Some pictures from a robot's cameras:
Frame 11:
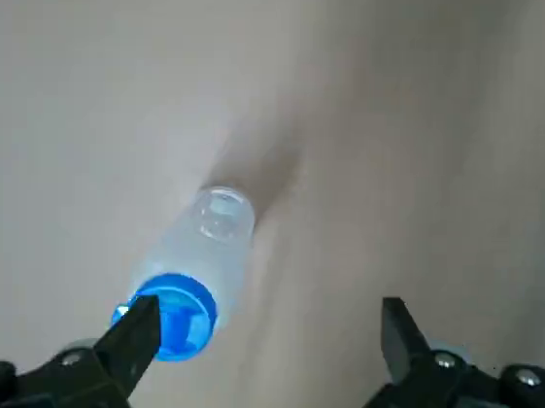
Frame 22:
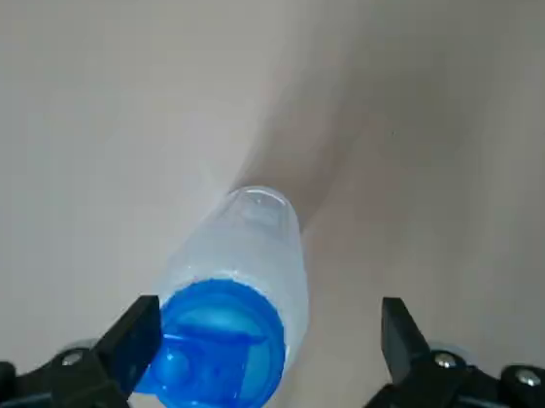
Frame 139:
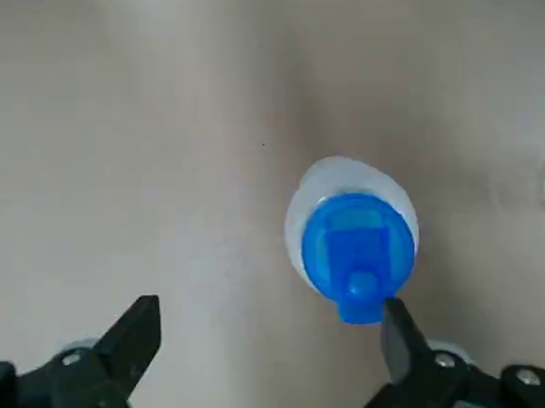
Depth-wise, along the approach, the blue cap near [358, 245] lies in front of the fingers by 1.8 inches.
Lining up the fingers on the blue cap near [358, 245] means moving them 1.6 inches right and 0.4 inches up.
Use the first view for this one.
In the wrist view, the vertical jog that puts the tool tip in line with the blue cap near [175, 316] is 2.0 inches down.
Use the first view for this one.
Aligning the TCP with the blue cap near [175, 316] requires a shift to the left.
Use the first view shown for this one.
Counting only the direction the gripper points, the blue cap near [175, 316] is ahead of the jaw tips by 3.4 inches.
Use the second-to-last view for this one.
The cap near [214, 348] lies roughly 1.2 inches from the fingertips.
